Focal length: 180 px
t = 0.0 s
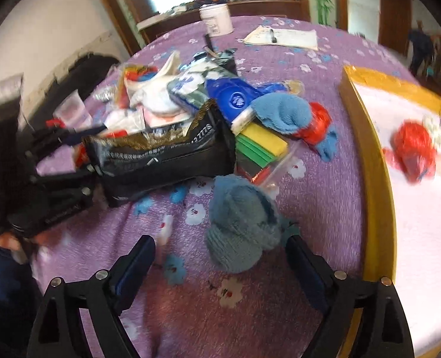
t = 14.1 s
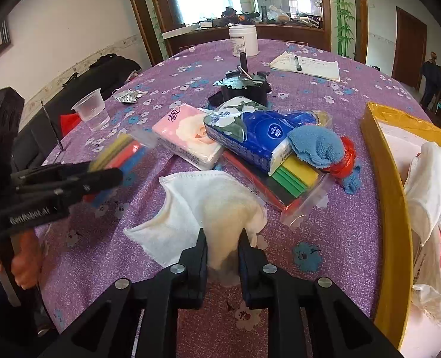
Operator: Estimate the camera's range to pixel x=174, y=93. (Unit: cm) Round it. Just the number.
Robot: 34
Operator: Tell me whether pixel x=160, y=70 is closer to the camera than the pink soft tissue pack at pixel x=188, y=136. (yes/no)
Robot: no
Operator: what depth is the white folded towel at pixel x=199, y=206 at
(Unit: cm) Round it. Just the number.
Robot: 12
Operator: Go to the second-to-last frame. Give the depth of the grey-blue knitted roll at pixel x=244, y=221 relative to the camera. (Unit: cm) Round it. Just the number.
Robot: 8
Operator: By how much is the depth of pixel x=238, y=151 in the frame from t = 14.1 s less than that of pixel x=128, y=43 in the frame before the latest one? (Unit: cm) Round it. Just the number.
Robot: 102
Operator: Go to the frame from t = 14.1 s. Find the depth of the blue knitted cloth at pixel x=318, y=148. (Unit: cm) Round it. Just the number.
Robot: 13
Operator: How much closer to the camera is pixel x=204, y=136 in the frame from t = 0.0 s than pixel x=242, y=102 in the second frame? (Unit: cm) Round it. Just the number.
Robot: 4
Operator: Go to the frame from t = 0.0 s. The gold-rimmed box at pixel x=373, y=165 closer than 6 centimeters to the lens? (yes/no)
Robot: no
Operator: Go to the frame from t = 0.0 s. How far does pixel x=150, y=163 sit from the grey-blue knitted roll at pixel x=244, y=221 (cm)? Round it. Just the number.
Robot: 8
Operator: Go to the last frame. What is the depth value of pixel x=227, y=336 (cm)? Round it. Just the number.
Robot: 8
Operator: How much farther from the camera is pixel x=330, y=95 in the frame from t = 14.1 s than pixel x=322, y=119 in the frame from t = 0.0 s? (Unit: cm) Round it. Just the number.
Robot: 13
